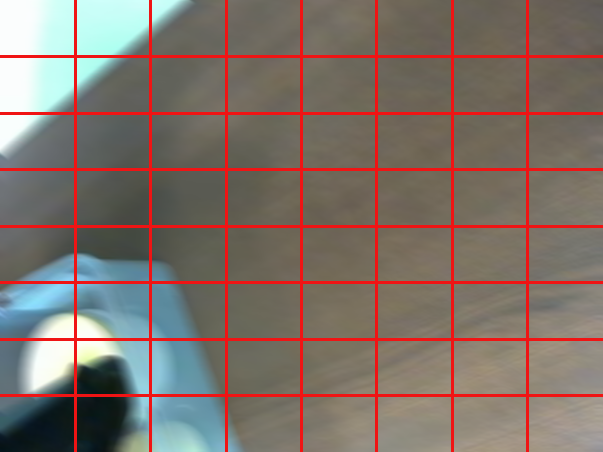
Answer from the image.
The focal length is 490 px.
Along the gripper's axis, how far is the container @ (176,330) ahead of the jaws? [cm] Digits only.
29.6

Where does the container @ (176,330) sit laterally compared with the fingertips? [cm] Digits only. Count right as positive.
-18.1

